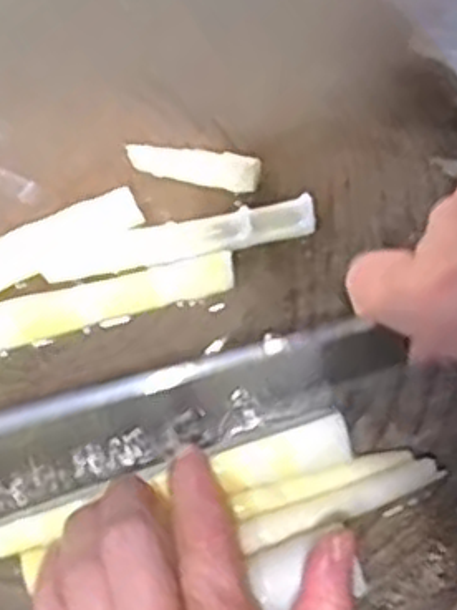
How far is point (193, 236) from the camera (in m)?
0.436
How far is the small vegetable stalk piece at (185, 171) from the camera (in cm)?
45.3
